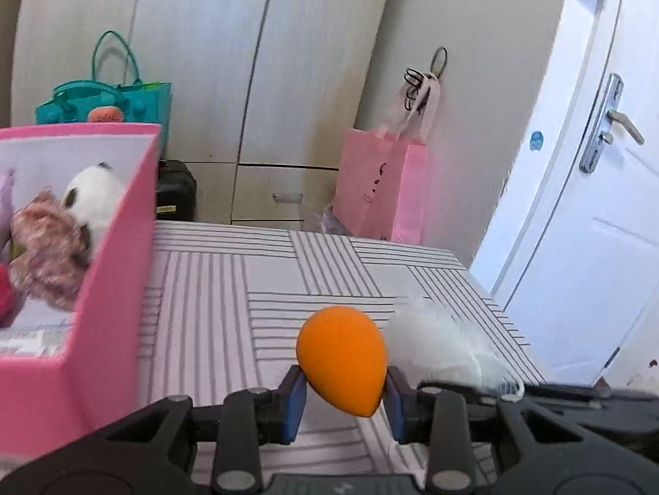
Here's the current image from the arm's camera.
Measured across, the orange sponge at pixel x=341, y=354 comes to 37 millimetres.
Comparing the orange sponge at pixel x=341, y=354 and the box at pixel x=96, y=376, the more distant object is the orange sponge.
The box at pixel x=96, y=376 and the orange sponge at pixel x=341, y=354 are 92 millimetres apart.
